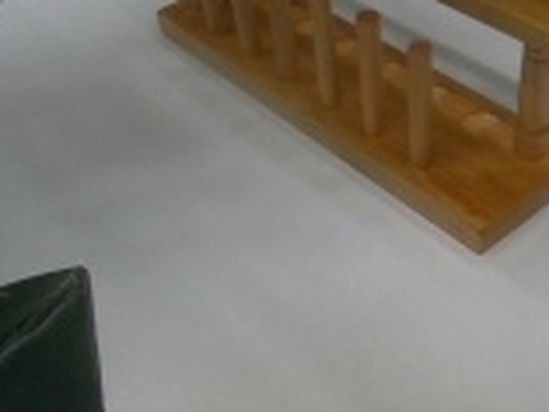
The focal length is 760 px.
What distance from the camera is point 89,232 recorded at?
0.335 metres

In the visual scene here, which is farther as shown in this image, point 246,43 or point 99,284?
point 246,43

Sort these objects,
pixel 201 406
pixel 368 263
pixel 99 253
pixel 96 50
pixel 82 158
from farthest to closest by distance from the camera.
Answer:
pixel 96 50 > pixel 82 158 > pixel 99 253 > pixel 368 263 > pixel 201 406

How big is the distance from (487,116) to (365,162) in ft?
0.199

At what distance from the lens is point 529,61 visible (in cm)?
28.1

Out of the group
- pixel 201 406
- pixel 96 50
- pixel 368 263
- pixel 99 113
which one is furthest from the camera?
pixel 96 50

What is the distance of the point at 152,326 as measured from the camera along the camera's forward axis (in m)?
0.292

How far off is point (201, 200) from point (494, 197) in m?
0.127

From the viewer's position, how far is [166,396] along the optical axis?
26.8 cm

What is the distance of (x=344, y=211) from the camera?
325 millimetres

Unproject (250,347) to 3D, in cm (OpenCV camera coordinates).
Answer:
(-0.8, 5.2, 27.8)

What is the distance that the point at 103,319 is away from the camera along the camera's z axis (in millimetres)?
299

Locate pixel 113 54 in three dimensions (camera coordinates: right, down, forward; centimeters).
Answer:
(-8.6, -8.3, 44.3)

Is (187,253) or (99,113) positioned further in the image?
(99,113)

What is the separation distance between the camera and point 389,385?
0.258m

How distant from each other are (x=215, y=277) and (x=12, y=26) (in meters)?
0.251

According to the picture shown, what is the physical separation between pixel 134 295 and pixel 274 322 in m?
0.058

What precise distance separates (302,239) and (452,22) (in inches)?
7.28

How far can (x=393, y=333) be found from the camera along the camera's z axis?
27.4 cm

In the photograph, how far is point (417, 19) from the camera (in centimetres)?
43.6

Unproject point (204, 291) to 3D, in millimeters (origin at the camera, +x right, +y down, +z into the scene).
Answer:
(-26, 34, 302)

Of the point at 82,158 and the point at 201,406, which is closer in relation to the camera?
the point at 201,406

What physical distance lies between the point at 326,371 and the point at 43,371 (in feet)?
0.641
